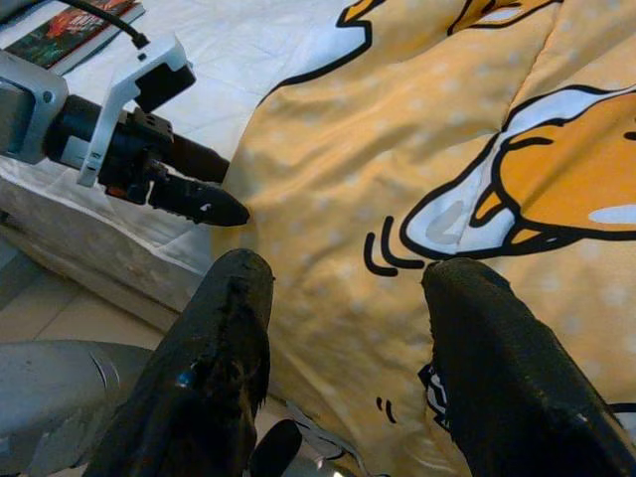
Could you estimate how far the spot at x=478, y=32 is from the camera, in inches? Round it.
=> 12
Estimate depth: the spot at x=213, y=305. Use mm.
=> 72
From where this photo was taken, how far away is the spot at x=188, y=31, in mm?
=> 571
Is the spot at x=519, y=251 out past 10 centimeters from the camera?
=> yep
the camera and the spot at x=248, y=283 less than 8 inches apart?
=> yep
